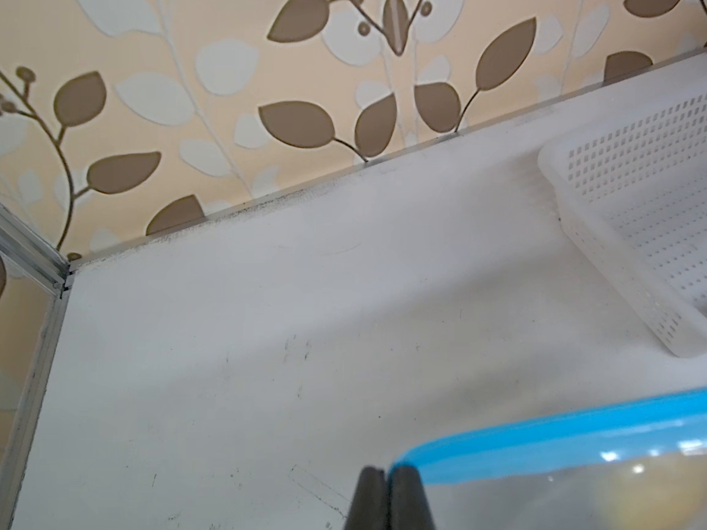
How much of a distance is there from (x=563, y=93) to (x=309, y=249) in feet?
1.67

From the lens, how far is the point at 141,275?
618 mm

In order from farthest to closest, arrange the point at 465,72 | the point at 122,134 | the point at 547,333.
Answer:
the point at 465,72 > the point at 122,134 > the point at 547,333

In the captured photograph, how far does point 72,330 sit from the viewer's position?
584 mm

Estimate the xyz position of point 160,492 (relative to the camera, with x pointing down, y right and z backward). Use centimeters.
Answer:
(21.0, -18.8, -42.5)

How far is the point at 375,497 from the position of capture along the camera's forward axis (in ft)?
0.27

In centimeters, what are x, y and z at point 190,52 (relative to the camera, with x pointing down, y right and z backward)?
(-24.7, -20.0, -52.4)

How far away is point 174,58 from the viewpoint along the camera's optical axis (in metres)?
0.53

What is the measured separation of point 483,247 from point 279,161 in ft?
1.13

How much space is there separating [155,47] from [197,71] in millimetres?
50

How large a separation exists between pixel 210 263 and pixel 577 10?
0.65 m

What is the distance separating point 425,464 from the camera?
0.09 m

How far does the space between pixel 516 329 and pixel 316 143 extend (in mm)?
399

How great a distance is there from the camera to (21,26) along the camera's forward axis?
18.75 inches

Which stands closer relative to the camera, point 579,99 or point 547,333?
point 547,333

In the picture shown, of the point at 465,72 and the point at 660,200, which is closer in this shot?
the point at 660,200

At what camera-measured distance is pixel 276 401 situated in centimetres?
45.2

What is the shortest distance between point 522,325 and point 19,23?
627 mm

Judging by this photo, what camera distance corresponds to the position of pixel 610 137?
44.5cm

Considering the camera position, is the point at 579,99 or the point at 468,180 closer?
the point at 468,180

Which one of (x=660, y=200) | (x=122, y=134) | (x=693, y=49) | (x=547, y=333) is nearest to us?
(x=547, y=333)

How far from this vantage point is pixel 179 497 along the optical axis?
417mm

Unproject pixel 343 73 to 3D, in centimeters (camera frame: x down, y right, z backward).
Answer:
(-25.5, -1.1, -58.1)
